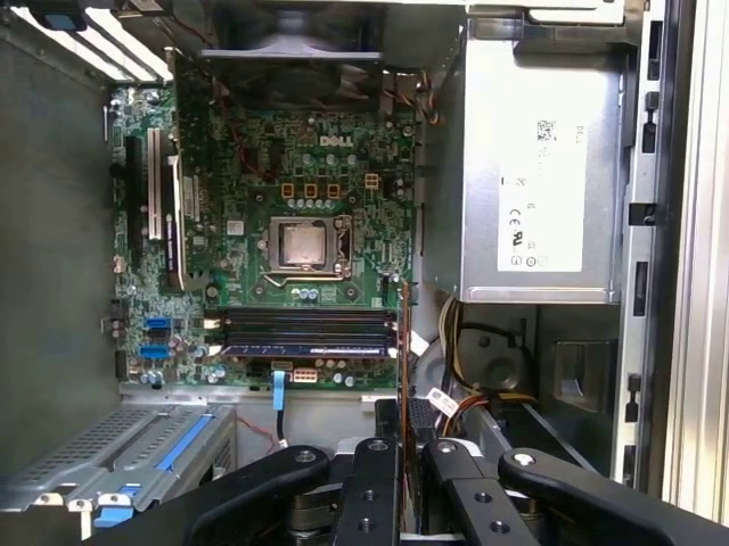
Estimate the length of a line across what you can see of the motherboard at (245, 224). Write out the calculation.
Actual size: about 24.4 cm
Endpoints: (115, 220), (412, 230)
Size in the image = sqrt((412 - 115)^2 + (230 - 220)^2) = 297 px
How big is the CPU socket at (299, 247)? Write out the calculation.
Actual size: about 6.8 cm
Endpoints: (267, 247), (351, 247)
Size in the image = 351 - 267 = 84 px
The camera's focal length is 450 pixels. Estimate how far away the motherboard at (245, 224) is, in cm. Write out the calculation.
Depth = focal length * actual size / size in the image = 450 * 24.4 / 297 = 37.0 cm
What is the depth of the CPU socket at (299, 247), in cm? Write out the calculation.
Depth = focal length * actual size / size in the image = 450 * 6.8 / 84 = 36.4 cm
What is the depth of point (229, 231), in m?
0.37
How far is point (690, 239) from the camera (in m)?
0.21
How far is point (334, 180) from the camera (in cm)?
36.6
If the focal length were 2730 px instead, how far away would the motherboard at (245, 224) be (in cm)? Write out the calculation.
Depth = focal length * actual size / size in the image = 2730 * 24.4 / 297 = 224.3 cm
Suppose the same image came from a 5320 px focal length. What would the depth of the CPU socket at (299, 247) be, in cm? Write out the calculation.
Depth = focal length * actual size / size in the image = 5320 * 6.8 / 84 = 430.7 cm
